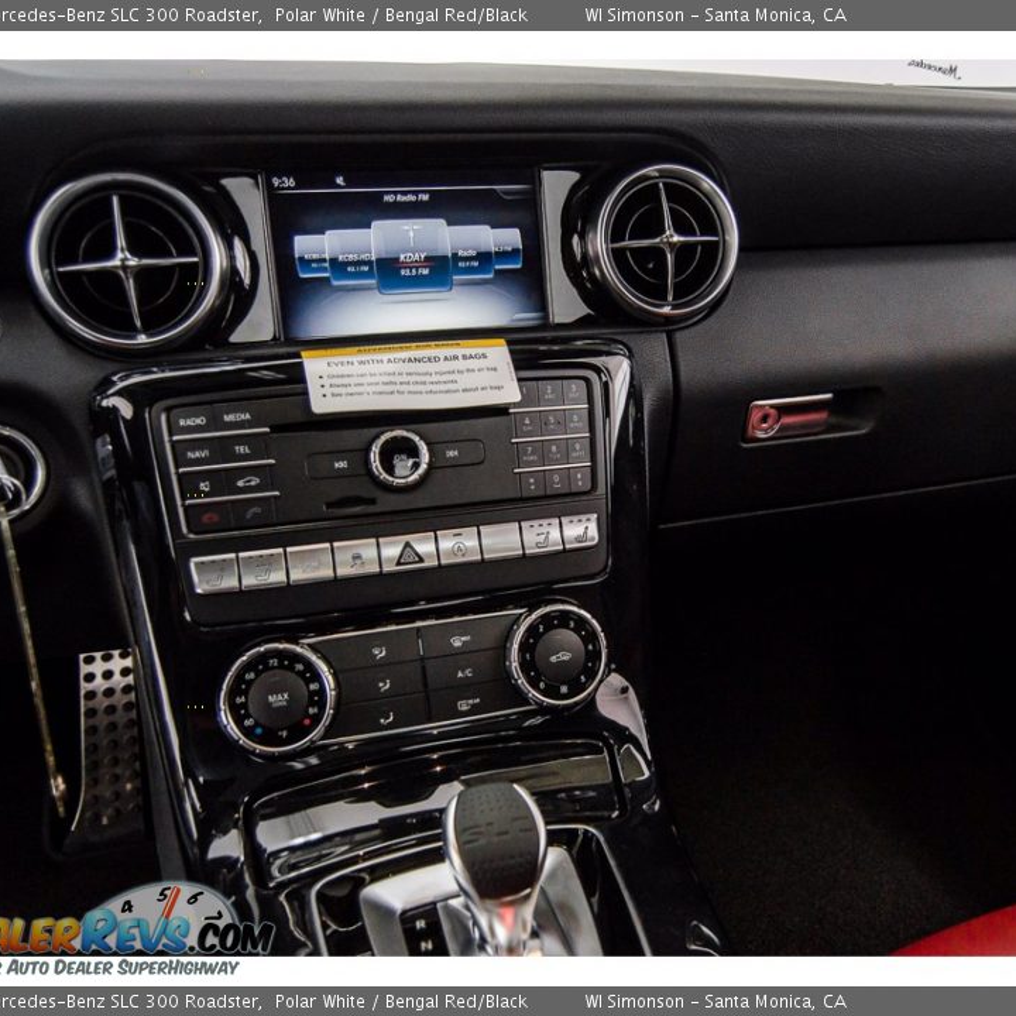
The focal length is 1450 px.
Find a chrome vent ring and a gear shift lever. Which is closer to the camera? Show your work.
Chrome vent ring: pixel (127, 261), depth ≈ 73.1 cm
Gear shift lever: pixel (497, 862), depth ≈ 64.8 cm
Depths: 64.8 < 73.1
Closer to the camera: gear shift lever
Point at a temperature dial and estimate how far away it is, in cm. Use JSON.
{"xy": [277, 699], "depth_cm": 74.1}
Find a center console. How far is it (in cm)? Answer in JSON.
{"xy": [397, 646], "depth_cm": 76.8}
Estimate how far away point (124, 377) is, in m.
0.739
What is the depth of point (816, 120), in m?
0.852
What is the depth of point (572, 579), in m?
0.804
